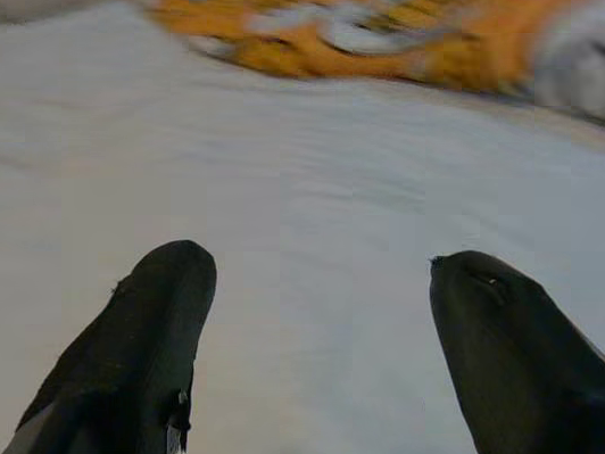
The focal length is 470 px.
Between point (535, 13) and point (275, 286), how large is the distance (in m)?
0.366

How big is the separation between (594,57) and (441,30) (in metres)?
0.147

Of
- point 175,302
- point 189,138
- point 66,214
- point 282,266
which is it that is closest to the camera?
point 175,302

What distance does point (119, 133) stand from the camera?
1.529 feet

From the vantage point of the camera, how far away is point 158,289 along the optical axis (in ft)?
0.254

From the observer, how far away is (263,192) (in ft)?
1.211

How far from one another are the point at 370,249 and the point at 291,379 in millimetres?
109

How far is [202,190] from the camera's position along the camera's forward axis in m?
0.376

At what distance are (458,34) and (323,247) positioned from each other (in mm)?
308

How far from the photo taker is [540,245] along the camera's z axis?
0.303m

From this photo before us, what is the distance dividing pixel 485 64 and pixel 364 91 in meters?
0.122

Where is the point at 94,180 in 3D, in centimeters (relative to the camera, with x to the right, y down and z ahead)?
(-18.4, -4.1, 39.9)

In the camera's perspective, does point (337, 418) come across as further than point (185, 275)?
Yes

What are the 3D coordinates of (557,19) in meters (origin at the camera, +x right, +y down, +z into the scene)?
(0.231, -0.187, 0.425)

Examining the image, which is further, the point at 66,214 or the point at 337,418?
the point at 66,214

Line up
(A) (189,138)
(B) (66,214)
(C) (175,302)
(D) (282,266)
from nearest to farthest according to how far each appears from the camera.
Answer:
(C) (175,302) → (D) (282,266) → (B) (66,214) → (A) (189,138)

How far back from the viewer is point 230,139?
442 millimetres

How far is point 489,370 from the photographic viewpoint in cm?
7.7

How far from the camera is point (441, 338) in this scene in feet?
0.327

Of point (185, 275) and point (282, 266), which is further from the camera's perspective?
point (282, 266)

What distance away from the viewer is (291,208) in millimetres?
349

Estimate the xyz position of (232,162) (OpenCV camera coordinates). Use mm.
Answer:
(-63, -57, 408)

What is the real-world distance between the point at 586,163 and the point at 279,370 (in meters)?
0.294
